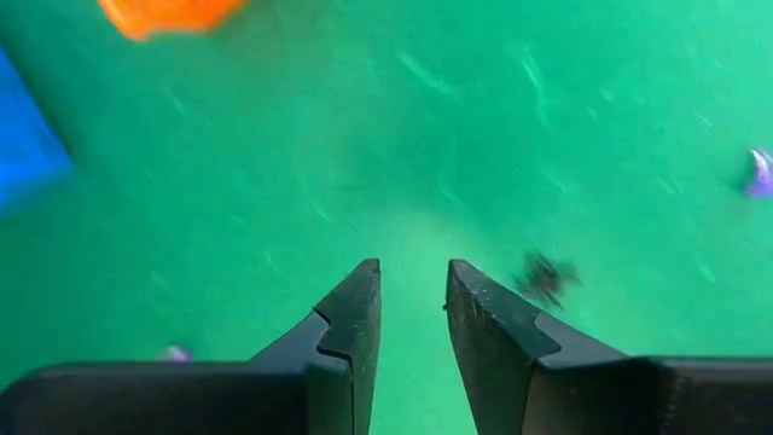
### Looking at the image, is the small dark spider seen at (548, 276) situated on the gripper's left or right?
right

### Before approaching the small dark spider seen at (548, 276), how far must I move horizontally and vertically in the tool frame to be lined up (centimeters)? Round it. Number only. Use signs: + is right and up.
8, -5

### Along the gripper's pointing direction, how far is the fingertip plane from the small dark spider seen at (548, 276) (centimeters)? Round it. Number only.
10

